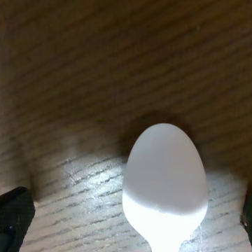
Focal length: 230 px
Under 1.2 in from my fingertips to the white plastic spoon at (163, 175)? Yes.
